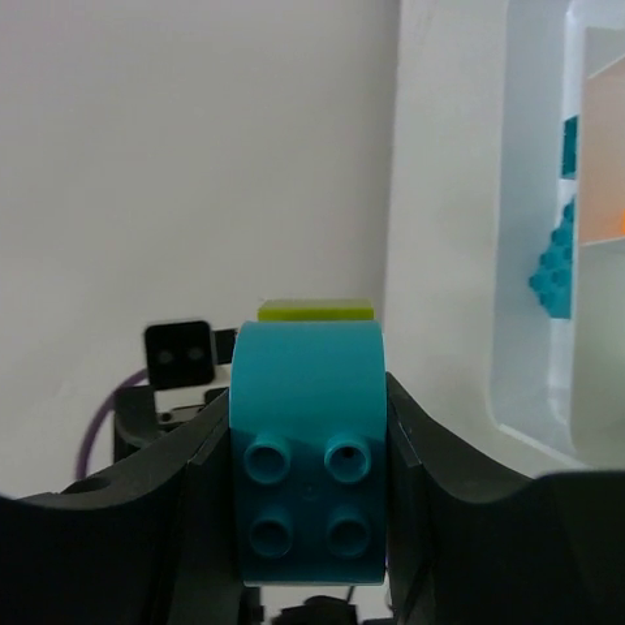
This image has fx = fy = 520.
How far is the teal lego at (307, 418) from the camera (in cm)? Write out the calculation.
Real span ≈ 5.6 cm
Opposite edges: (307, 322), (307, 582)
Apparent span = 582 - 322 = 260 px
Depth = focal length · real span / apparent span = 520 · 5.6 / 260 = 11.2 cm
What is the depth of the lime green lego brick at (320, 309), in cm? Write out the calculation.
Real span ≈ 3.1 cm
Opposite edges: (258, 311), (372, 309)
Apparent span = √((372 - 258)² + (311 - 309)²) = 114 px
Depth = focal length · real span / apparent span = 520 · 3.1 / 114 = 14.1 cm
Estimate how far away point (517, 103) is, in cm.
30.5
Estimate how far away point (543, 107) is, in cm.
30.9
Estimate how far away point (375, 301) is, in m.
0.776
